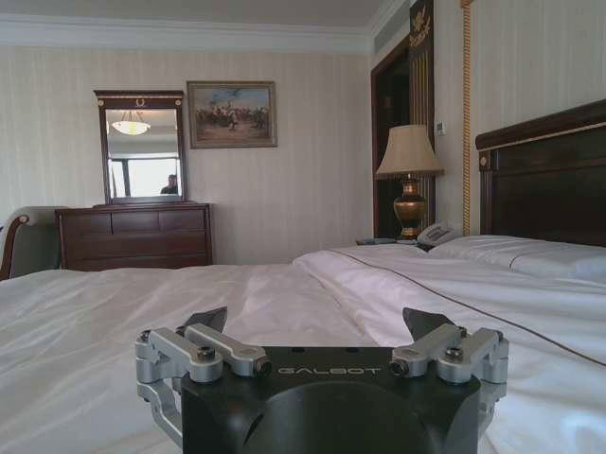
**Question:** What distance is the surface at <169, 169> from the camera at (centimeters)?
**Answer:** 335.3 cm.

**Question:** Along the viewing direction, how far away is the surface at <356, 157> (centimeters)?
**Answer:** 364.5 cm.

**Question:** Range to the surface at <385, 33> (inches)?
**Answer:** 125.5 in.

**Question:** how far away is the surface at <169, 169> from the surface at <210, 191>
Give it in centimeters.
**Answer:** 40.7 cm.

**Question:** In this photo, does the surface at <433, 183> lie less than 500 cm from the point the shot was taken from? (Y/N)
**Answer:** Y.

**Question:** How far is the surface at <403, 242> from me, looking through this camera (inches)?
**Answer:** 88.7 in.

